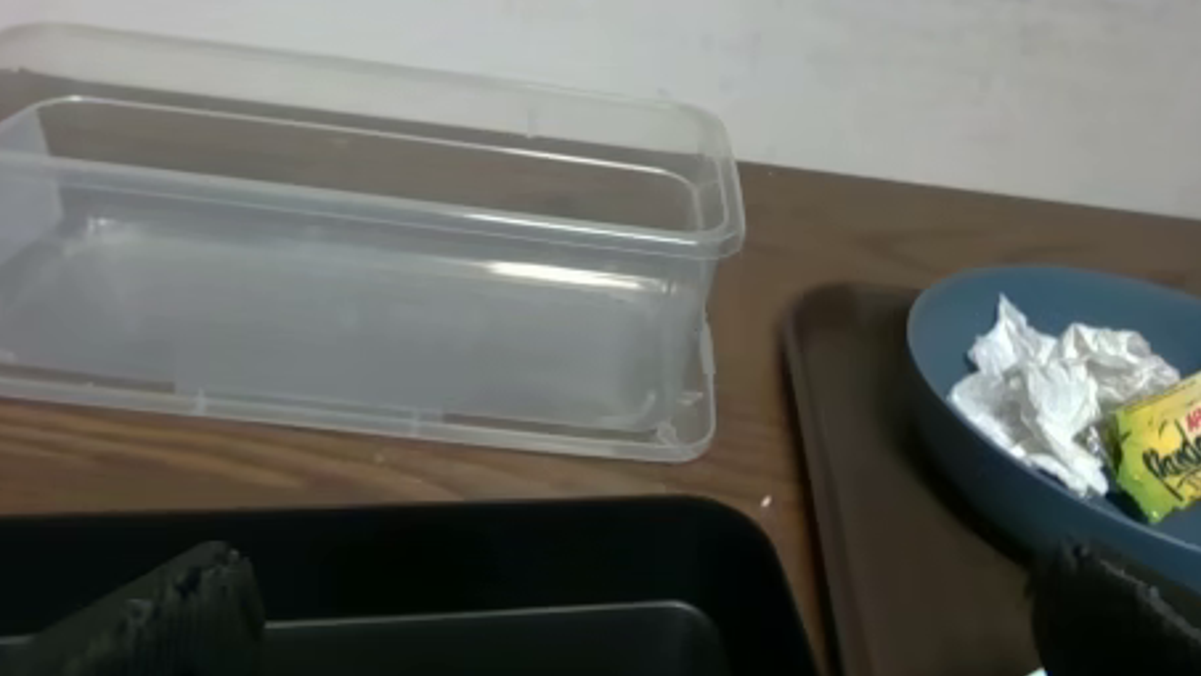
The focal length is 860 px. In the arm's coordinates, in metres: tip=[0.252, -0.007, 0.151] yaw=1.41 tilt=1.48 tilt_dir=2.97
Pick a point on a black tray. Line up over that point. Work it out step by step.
Black tray: at (571, 624)
Going straight down, the gripper lands: below the picture
Offset right in the picture ≈ 0.003 m
Offset up in the picture ≈ 0.118 m
Picture right, in the arm's axes = (cos(yaw), sin(yaw)) = (cos(1.41), sin(1.41)) = (0.160, 0.987)
Picture up, in the arm's axes = (-sin(yaw), cos(yaw)) = (-0.987, 0.160)
Move = offset right * picture right + offset up * picture up = 0.003 * (0.160, 0.987) + 0.118 * (-0.987, 0.160) = (-0.116, 0.022) m
Goal = tip + move = (0.252, -0.007) + (-0.116, 0.022) = (0.136, 0.015) m
Distance to move = sqrt((-0.116)^2 + 0.022^2) = 0.118 m
Lined up already (within 0.02 m)? 0.118 >= 0.02, so no
